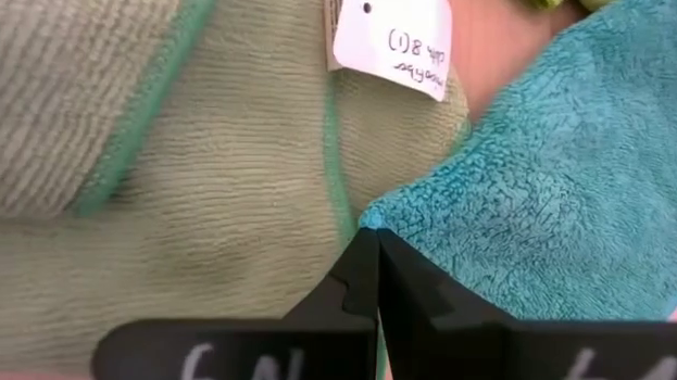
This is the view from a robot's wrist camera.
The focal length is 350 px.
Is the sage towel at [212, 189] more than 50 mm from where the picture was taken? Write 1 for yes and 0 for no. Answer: 1
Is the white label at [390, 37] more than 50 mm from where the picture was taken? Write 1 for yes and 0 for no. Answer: 1
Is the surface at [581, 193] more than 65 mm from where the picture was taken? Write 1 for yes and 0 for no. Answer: 1
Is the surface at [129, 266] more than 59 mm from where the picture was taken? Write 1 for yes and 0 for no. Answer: 1
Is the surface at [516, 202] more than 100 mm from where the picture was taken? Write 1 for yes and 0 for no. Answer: 1
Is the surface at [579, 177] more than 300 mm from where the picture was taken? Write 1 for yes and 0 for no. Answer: 0
